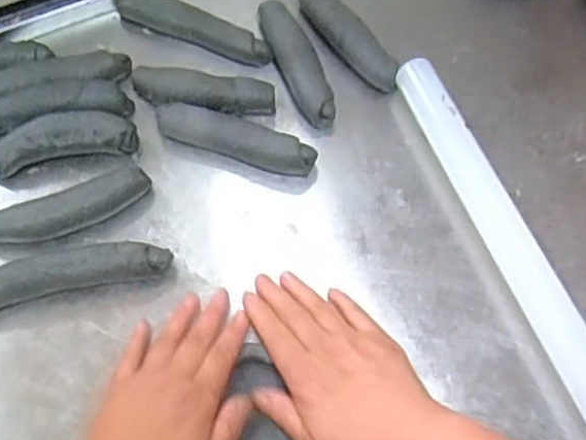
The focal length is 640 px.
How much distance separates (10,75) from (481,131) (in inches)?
15.41

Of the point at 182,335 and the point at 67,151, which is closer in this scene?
the point at 182,335

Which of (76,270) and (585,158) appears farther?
(585,158)

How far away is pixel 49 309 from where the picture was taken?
0.45 m

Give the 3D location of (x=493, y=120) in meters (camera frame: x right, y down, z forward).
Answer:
(0.166, -0.082, 0.544)

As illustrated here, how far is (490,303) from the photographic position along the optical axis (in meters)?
0.46

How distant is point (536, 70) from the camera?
567 mm

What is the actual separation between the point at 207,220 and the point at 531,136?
27.2cm

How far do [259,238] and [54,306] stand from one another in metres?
0.16

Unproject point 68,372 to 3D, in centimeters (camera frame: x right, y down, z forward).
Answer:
(-15.6, 10.6, 43.3)

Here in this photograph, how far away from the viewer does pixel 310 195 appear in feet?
1.68

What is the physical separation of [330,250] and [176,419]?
0.568ft

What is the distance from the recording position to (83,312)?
0.45m

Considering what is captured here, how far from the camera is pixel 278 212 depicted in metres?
0.50

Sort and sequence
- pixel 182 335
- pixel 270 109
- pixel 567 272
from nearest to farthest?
1. pixel 182 335
2. pixel 567 272
3. pixel 270 109

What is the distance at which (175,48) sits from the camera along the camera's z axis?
58.1 centimetres

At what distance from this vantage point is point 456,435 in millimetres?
351

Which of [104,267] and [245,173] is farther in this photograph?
[245,173]

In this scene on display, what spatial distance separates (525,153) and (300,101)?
0.19 meters

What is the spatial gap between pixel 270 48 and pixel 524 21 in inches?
9.10

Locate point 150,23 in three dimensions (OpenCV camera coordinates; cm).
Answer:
(-12.7, -17.5, 57.9)

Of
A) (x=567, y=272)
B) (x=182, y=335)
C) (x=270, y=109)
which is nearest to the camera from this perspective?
(x=182, y=335)

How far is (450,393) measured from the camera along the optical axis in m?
0.43
